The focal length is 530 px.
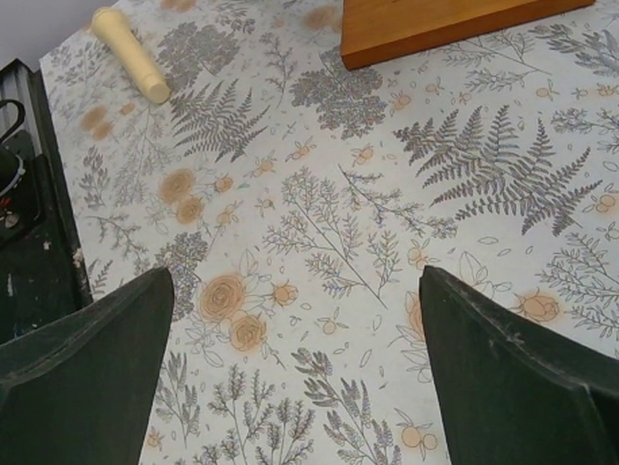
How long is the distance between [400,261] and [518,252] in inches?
3.00

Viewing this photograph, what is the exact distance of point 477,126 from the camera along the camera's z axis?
403mm

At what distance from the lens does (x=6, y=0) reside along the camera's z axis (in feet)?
2.518

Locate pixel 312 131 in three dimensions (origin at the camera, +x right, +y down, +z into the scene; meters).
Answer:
(0.003, -0.090, 0.473)

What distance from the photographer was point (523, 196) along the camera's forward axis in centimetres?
35.8

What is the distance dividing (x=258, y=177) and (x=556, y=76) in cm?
25.2

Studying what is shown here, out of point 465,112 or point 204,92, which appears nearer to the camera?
point 465,112

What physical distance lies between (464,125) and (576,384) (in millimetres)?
363

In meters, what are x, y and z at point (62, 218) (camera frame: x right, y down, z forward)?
(-0.263, -0.015, 0.559)

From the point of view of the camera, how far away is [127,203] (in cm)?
52.7

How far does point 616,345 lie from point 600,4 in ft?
0.924

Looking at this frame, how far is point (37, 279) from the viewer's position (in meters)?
0.523

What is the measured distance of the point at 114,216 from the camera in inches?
20.63

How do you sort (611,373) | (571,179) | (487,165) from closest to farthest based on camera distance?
(611,373), (571,179), (487,165)

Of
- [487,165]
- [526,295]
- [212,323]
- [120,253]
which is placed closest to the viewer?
[526,295]

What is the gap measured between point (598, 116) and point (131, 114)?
0.481m

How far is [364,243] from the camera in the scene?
1.278 ft

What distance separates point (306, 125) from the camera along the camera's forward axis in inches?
18.95

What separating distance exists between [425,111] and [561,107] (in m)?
0.102

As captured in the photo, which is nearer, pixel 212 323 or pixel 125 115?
pixel 212 323

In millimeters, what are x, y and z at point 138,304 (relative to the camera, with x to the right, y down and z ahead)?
(-38, 16, 119)

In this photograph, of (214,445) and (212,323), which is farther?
(212,323)

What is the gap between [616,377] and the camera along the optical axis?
0.247 feet
